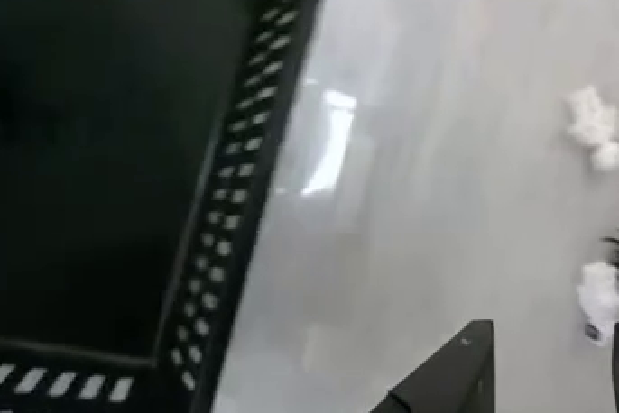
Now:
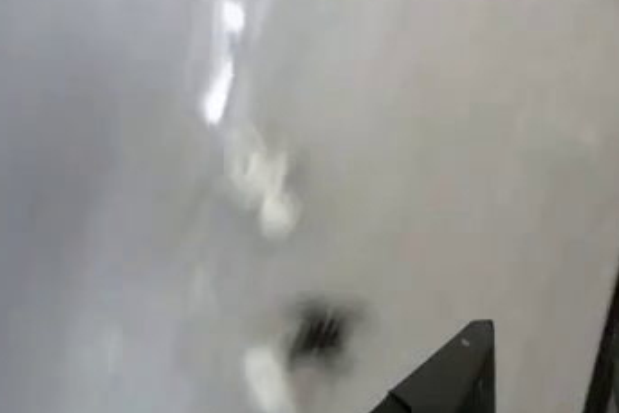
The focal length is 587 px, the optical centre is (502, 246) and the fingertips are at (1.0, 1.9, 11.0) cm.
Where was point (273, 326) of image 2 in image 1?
[598, 249]
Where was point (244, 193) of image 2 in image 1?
[585, 138]
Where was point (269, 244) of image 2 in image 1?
[602, 177]
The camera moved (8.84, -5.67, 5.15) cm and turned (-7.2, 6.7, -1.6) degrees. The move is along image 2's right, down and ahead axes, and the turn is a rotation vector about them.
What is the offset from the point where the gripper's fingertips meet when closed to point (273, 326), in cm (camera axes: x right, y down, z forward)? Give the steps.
Match in image 1: (598, 249)
Lens distortion: small
With the camera's turn undone = (598, 249) rotated by (7.2, -6.7, 1.6) degrees = (530, 177)
Parallax in x = 530 - 273 = 257 px
Pixels from centre = 530 - 502 = 28 px
Depth = (focal length * move right - pixels from centre * move ahead) / parallax = (587 * 8.84 - 28 * 5.15) / 257 = (5189.08 - 144.2) / 257 = 5044.88 / 257 = 19.6 cm
Right of the camera = (x - centre x) * depth / focal length = (273 - 502) * 19.6 / 587 = -7.6 cm
Down from the camera = (y - centre y) * depth / focal length = (326 - 246) * 19.6 / 587 = 2.7 cm
Offset = (right, down, depth) - fingertips = (-7.6, 2.7, 19.6) - (1.0, 1.9, 11.0) = (-8.6, 0.8, 8.6) cm
Between the fingers? no
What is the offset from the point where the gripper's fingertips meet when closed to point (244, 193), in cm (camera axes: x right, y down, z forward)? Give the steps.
Match in image 1: (585, 138)
Lens distortion: small
With the camera's turn undone = (585, 138) rotated by (7.2, -6.7, 1.6) degrees = (521, 62)
Parallax in x = 521 - 244 = 277 px
Pixels from centre = 521 - 502 = 19 px
Depth = (focal length * move right - pixels from centre * move ahead) / parallax = (587 * 8.84 - 19 * 5.15) / 277 = (5189.08 - 97.85) / 277 = 5091.23 / 277 = 18.4 cm
Right of the camera = (x - centre x) * depth / focal length = (244 - 502) * 18.4 / 587 = -8.1 cm
Down from the camera = (y - centre y) * depth / focal length = (193 - 246) * 18.4 / 587 = -1.7 cm
Offset = (right, down, depth) - fingertips = (-8.1, -1.7, 18.4) - (1.0, 1.9, 11.0) = (-9.1, -3.6, 7.4) cm
Between the fingers? no
